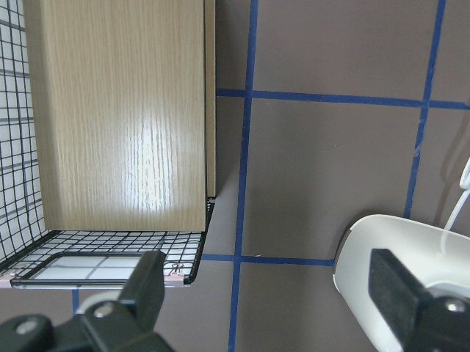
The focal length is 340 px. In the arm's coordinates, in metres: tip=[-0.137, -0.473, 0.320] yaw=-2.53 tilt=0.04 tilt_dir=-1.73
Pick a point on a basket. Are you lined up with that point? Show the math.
Basket: pixel (19, 169)
Going straight down, the gripper lands at: (247, 162)
Gap right in the picture ≈ -0.240 m
Gap up in the picture ≈ 0.015 m (measured parallel to the ground, though from here the point appears below the landing spot)
Picture right, in the arm's axes = (cos(yaw), sin(yaw)) = (cos(-2.53), sin(-2.53)) = (-0.819, -0.574)
Picture up, in the arm's axes = (-sin(yaw), cos(yaw)) = (0.574, -0.819)
Move = gap right × picture right + gap up × picture up = -0.240 × (-0.819, -0.574) + 0.015 × (0.574, -0.819) = (0.205, 0.125) m
New position = tip + move = (-0.137, -0.473) + (0.205, 0.125) = (0.068, -0.348) m
Distance to move = √(0.205² + 0.125²) = 0.240 m
Lined up (within 0.02 m)? 0.240 ≥ 0.02, so no
